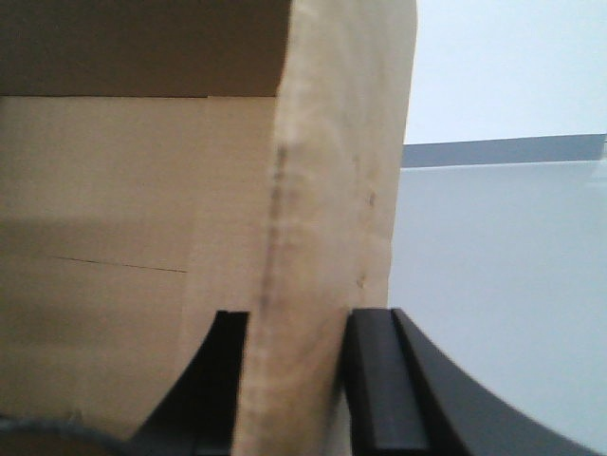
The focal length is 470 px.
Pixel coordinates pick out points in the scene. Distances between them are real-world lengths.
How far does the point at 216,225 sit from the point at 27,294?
6.42 inches

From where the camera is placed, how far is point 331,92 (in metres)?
0.085

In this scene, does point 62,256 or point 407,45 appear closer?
point 407,45

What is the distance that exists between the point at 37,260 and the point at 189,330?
0.139 meters

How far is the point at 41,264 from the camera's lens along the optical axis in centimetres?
37.4

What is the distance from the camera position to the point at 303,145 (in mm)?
75

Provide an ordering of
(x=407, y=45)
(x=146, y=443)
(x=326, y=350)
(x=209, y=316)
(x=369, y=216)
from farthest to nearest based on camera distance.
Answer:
(x=209, y=316)
(x=407, y=45)
(x=369, y=216)
(x=326, y=350)
(x=146, y=443)

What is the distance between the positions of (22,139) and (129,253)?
14.4 cm

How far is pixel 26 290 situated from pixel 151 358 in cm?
12.1

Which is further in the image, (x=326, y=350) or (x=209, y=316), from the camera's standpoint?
(x=209, y=316)

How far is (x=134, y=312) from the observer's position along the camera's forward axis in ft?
1.142

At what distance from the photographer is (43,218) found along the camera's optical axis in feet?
1.249

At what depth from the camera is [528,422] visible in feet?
0.221

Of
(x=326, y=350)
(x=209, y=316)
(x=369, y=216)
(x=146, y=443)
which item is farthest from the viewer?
(x=209, y=316)

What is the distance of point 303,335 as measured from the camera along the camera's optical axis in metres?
0.075

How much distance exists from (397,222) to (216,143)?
442 mm

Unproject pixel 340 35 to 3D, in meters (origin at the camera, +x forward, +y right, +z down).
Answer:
(0.089, 0.007, -0.032)

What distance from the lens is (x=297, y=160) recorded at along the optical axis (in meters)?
0.074

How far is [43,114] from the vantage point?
39.8cm

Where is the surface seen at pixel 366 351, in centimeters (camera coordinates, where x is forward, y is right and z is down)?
(9.1, 1.2, 2.7)

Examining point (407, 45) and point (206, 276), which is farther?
point (206, 276)

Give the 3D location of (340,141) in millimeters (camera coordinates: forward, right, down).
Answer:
(91, 7, -13)
